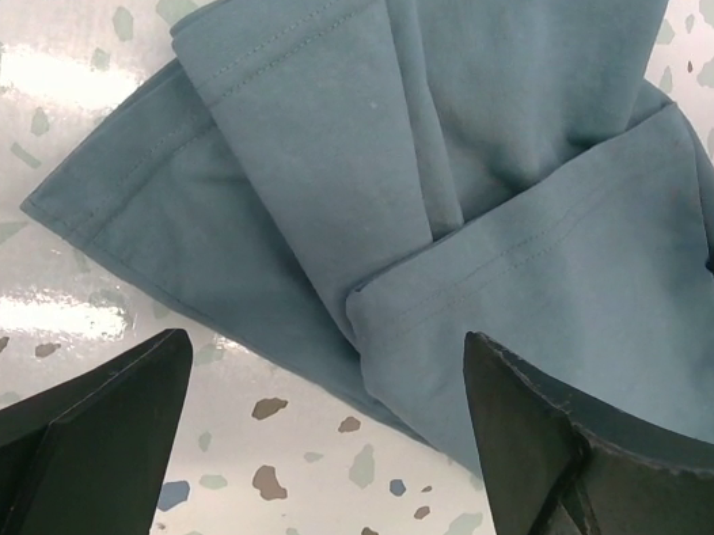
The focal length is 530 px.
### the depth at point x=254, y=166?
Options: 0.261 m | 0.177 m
0.177 m

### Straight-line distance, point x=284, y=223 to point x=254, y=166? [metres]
0.022 m

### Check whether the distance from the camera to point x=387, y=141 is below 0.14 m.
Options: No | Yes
No

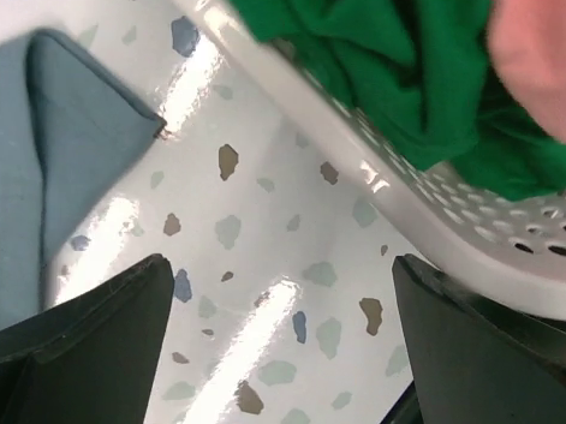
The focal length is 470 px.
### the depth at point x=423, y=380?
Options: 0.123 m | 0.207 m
0.123 m

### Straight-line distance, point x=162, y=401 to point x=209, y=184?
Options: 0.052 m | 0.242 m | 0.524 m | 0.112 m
0.112 m

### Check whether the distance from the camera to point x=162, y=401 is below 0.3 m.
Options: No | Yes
Yes

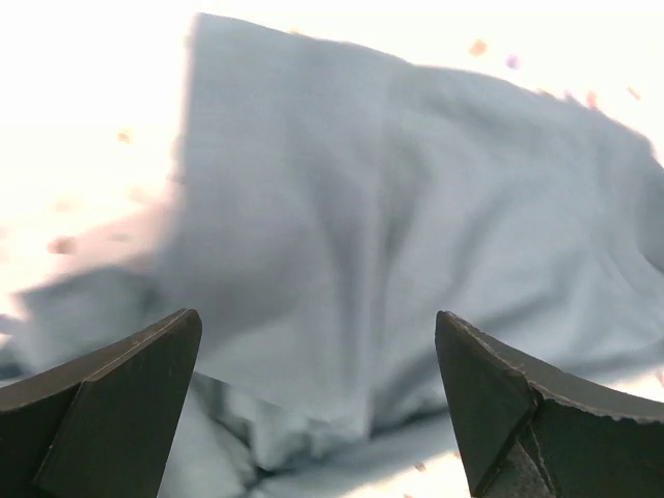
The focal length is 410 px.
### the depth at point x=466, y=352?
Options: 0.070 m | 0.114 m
0.114 m

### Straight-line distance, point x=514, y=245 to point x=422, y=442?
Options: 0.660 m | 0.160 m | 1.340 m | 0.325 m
0.160 m

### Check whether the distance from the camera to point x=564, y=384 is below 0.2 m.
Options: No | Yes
Yes

